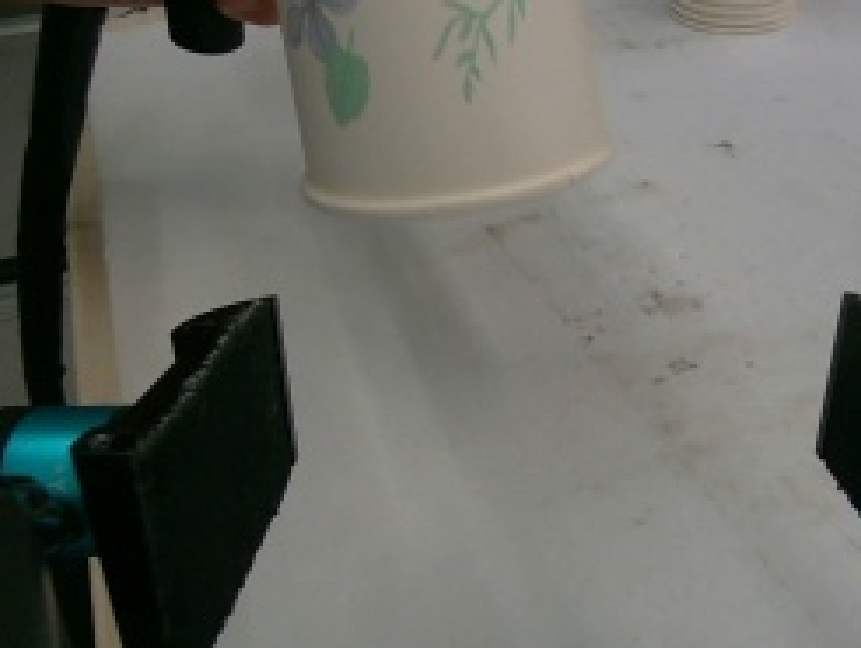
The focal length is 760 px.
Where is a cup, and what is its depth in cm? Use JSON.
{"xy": [439, 50], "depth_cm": 13.4}
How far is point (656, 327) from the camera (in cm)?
25.0
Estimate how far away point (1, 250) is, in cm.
142.5
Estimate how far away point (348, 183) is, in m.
0.15
